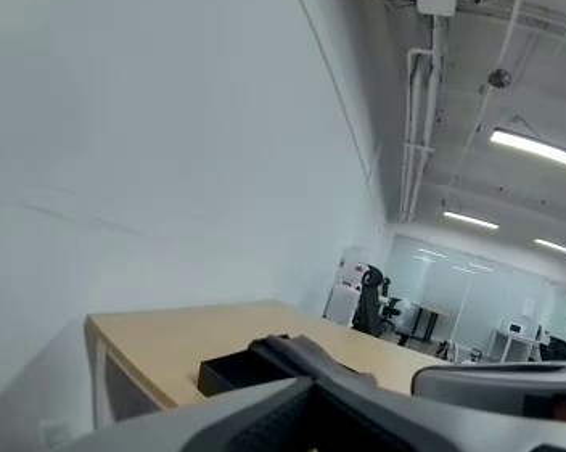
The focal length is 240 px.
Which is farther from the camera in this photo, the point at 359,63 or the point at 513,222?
the point at 513,222

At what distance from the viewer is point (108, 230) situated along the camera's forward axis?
1.723ft

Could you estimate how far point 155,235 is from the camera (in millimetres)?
641

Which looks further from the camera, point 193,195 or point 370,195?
point 370,195

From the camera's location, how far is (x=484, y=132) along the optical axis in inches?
98.14

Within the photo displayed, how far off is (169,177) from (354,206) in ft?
6.232

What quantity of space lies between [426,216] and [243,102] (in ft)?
14.313

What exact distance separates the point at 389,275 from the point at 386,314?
0.719m

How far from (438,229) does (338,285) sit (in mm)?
2977

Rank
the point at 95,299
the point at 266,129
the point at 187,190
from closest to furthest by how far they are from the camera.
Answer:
the point at 95,299 → the point at 187,190 → the point at 266,129

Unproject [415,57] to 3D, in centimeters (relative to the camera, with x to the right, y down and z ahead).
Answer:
(98.5, -136.0, 157.6)

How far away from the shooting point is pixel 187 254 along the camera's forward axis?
751 mm

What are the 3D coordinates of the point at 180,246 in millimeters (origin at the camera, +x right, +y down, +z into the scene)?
(-314, 59, 723)

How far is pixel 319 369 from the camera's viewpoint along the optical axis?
1.322 feet

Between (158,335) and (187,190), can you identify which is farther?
(187,190)

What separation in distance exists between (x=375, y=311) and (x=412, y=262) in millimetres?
2921

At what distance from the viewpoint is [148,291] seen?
0.641 metres

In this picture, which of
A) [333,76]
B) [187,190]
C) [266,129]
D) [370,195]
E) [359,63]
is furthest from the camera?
[370,195]

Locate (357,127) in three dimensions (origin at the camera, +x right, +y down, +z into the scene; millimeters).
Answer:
(597, -822, 1905)

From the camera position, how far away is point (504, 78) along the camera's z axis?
125.4 centimetres

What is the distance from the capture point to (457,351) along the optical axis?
8.122 ft

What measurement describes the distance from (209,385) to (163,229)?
1.506ft

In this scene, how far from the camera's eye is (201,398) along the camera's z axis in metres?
0.335
